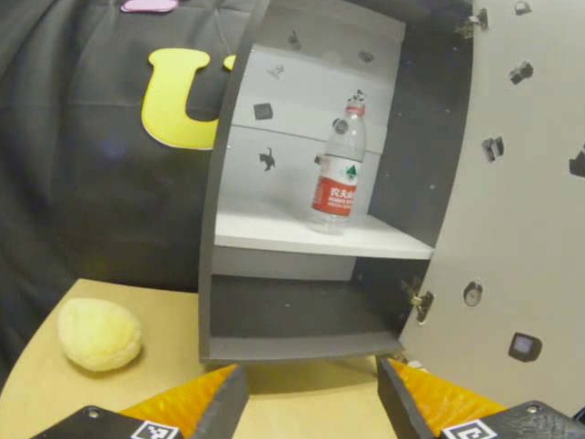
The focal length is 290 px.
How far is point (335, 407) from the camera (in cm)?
42.4
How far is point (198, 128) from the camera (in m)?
0.60
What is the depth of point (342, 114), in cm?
57.9
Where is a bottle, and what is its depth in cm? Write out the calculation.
Position in the image: (340, 162)
Edges: (316, 157), (362, 166)
Size in the image = √((362 − 316)² + (166 − 157)²) = 47 px
True size ≈ 6.8 cm
Distance from the camera = focal length × true size / size in the image = 290 × 6.8 / 47 = 42.0 cm
